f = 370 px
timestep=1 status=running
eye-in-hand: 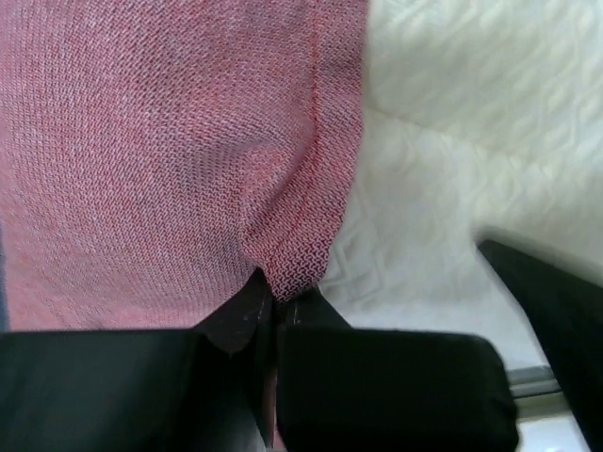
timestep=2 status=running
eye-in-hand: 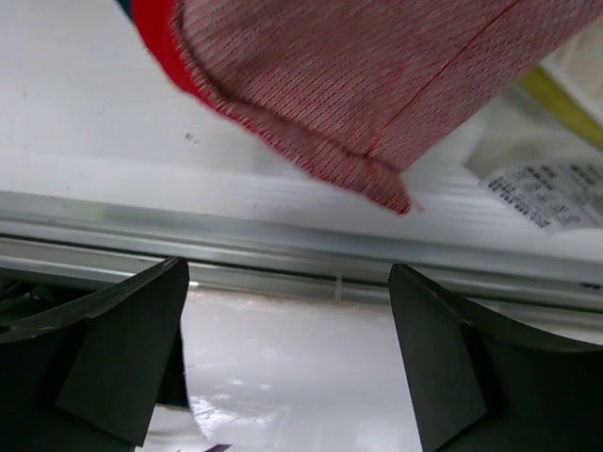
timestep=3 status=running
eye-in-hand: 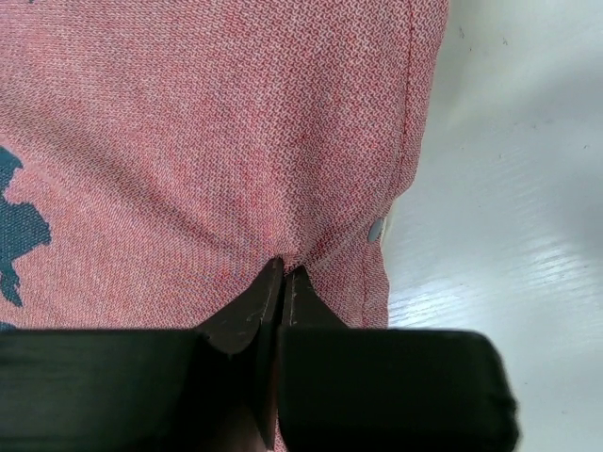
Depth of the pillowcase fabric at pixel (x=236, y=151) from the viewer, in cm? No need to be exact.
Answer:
14 cm
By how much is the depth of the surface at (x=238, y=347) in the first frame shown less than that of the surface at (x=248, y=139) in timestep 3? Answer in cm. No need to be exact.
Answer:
7 cm
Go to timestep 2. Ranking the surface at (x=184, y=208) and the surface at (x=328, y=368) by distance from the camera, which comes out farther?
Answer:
the surface at (x=328, y=368)
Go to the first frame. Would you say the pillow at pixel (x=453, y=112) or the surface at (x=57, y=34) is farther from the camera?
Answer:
the pillow at pixel (x=453, y=112)
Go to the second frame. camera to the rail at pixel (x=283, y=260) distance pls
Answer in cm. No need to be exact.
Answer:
22 cm
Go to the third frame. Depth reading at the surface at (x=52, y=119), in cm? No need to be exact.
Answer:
17 cm
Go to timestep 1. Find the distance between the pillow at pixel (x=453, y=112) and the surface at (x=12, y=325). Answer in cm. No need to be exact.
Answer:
20 cm
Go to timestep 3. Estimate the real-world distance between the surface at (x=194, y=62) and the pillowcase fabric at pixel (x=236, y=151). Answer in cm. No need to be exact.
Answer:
4 cm
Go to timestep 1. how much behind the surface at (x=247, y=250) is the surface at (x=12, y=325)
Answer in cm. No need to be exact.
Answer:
3 cm
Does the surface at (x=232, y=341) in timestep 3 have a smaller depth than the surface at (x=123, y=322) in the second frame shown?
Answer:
yes
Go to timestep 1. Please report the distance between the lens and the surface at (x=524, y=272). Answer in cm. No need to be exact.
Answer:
11 cm
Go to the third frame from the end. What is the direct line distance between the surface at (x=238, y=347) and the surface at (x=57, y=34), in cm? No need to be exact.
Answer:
10 cm
